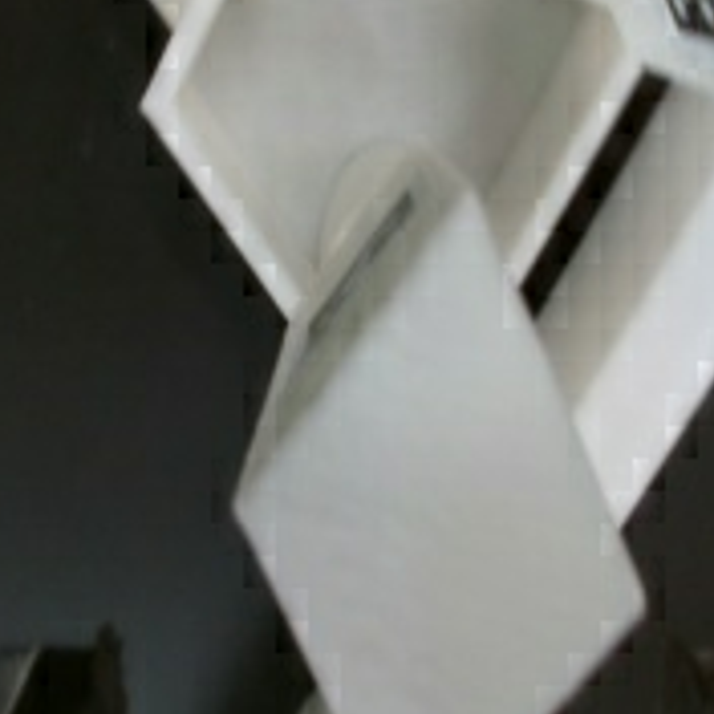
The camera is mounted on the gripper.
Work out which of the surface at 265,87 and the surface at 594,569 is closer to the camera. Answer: surface at 594,569
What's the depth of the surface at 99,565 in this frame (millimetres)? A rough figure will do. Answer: 170
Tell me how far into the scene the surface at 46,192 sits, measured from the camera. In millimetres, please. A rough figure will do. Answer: 150
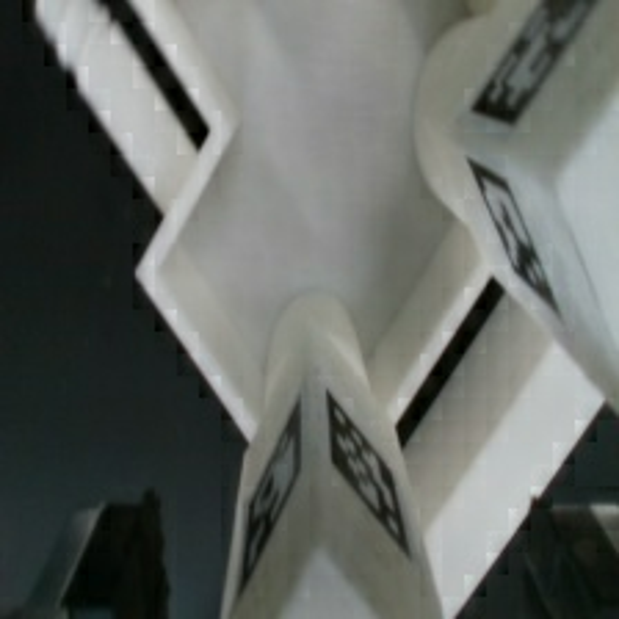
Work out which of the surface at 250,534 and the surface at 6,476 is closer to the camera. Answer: surface at 250,534
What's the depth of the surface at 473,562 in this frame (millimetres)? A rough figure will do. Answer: 137
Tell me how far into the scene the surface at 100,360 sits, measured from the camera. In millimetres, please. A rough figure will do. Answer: 151
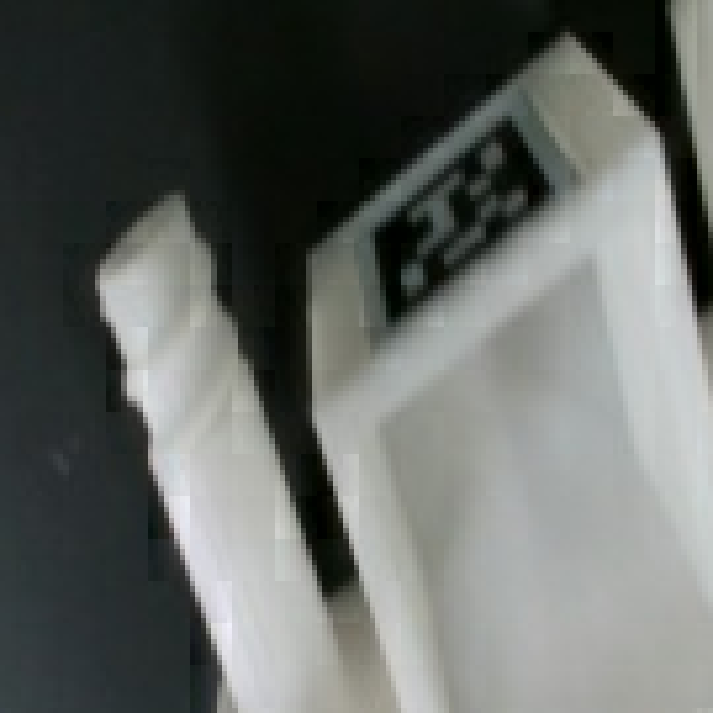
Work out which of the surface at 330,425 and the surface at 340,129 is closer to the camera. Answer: surface at 330,425
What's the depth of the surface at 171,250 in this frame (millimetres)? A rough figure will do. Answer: 96
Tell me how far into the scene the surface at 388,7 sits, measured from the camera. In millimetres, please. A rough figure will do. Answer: 110
